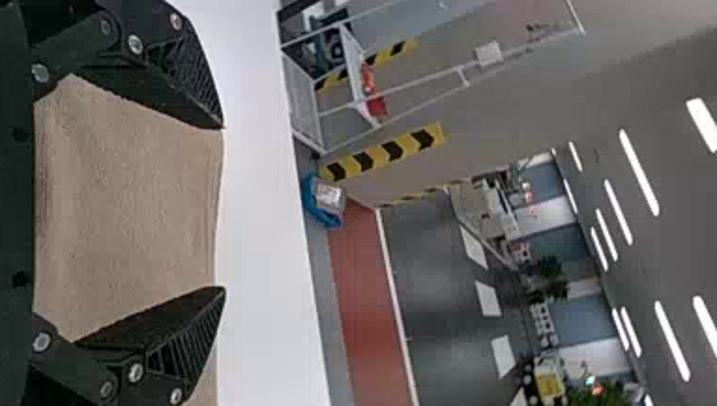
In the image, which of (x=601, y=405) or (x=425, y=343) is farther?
(x=601, y=405)

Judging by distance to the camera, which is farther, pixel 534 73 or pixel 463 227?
pixel 463 227

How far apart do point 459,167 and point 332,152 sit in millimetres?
856

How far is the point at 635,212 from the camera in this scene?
6533mm

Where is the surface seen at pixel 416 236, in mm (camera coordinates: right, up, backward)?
(632, -366, -4392)

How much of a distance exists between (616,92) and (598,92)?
4.97 inches

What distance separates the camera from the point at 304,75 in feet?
8.574

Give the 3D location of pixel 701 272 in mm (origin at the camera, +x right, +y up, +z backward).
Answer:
(4023, -814, -4563)

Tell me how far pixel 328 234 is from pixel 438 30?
1410 millimetres

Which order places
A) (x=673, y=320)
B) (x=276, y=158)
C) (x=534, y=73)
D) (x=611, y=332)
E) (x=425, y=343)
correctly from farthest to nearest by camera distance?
(x=611, y=332) → (x=673, y=320) → (x=425, y=343) → (x=534, y=73) → (x=276, y=158)

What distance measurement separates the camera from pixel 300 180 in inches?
92.67

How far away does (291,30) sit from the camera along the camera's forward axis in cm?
277.9

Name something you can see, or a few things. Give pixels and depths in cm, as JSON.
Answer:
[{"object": "towel", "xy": [131, 203], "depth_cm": 33.6}]

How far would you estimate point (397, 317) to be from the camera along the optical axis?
320.2 centimetres

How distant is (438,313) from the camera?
13.876 ft

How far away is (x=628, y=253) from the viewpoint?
7.985 m

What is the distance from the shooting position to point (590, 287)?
41.847ft

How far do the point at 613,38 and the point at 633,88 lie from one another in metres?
0.368
